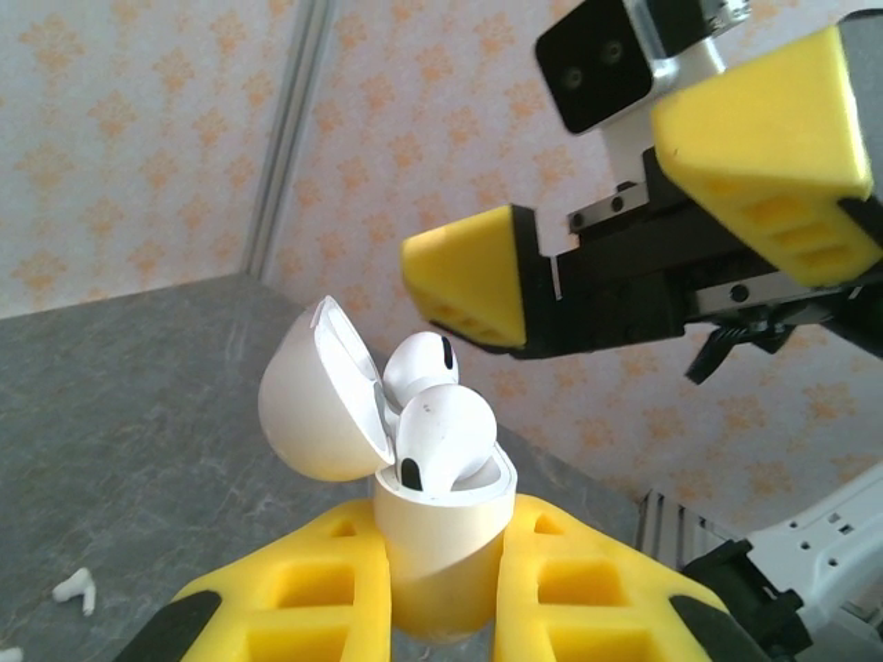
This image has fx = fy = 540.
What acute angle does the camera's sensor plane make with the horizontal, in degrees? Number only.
67

